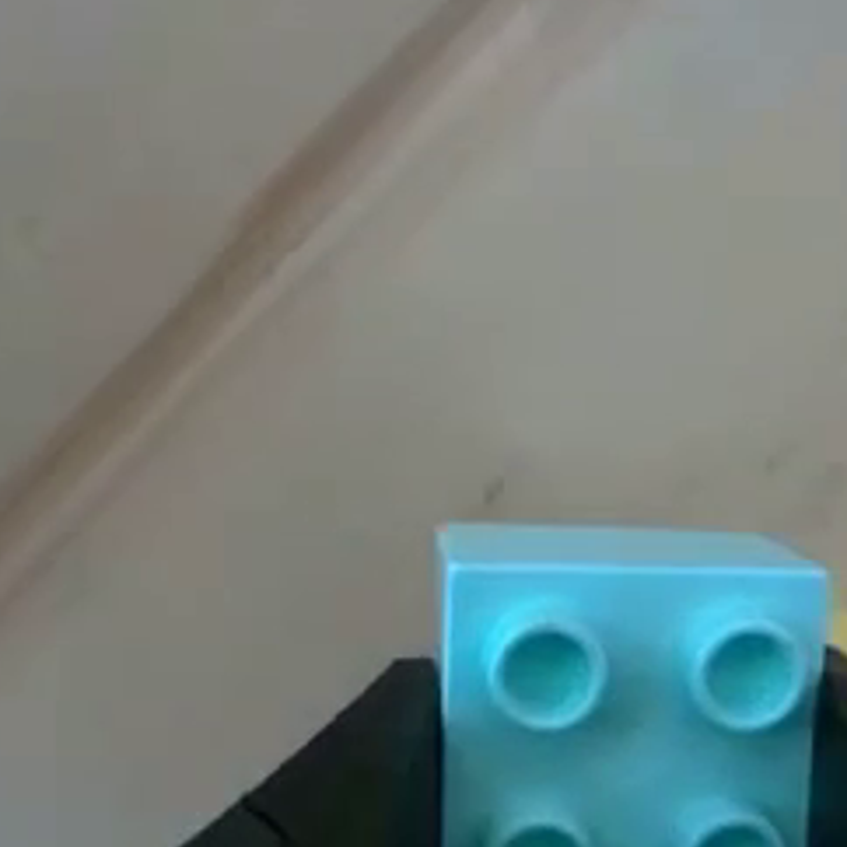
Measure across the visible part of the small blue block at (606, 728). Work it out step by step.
Real size ≈ 3.0 cm
Endpoints: (446, 728), (810, 728)
Size in pixels = 810 - 446 = 364 px
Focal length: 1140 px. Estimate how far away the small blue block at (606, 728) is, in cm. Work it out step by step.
Depth = focal length × real size / size in pixels = 1140 × 3.0 / 364 = 9.4 cm
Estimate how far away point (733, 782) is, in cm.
9.3
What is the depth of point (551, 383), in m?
0.138
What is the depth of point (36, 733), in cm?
12.8
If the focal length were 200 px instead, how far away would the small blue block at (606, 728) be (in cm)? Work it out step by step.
Depth = focal length × real size / size in pixels = 200 × 3.0 / 364 = 1.6 cm
